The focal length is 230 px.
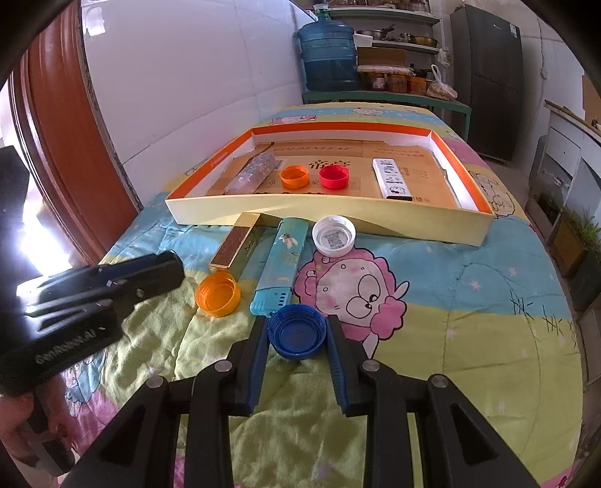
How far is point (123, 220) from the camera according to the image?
0.824ft

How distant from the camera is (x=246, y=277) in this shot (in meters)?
0.161

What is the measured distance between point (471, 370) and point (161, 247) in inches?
10.77

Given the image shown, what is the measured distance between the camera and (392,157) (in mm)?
261

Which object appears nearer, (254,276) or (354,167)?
(254,276)

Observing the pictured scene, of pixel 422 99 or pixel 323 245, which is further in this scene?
pixel 422 99

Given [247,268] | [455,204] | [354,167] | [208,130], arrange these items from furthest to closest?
1. [208,130]
2. [354,167]
3. [455,204]
4. [247,268]

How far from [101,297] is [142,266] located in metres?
0.055

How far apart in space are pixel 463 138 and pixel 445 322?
1.160m

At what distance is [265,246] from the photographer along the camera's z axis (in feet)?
0.584

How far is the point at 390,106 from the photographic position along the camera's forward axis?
562 millimetres

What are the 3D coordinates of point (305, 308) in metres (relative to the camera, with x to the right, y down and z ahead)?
(0.004, 0.024, 0.121)

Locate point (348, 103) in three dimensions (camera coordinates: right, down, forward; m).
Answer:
(0.168, -0.536, 0.626)

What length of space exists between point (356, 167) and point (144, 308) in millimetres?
260

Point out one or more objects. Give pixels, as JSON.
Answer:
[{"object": "doorway", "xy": [36, 240]}]

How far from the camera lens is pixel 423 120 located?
436 millimetres

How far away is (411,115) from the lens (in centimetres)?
47.8

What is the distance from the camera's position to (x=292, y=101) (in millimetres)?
777
